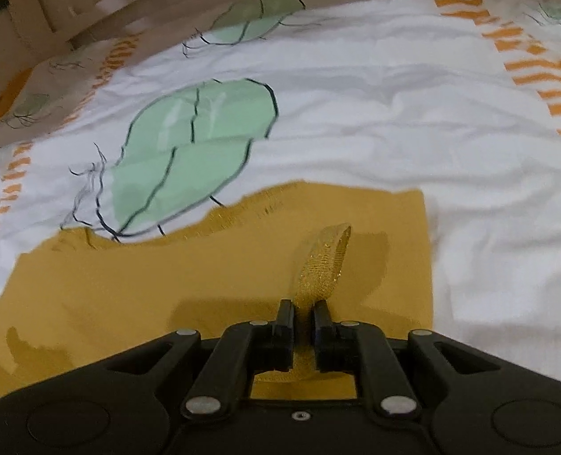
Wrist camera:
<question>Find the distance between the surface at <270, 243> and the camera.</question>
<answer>0.202 meters.</answer>
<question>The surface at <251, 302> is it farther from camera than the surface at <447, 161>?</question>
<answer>Nope.</answer>
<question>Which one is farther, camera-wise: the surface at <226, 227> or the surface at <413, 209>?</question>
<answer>The surface at <226, 227>.</answer>
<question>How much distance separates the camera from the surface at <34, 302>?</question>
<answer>0.250 meters.</answer>
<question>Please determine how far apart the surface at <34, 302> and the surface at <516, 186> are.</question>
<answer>0.409 meters.</answer>
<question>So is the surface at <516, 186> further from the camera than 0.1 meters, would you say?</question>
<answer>Yep.</answer>
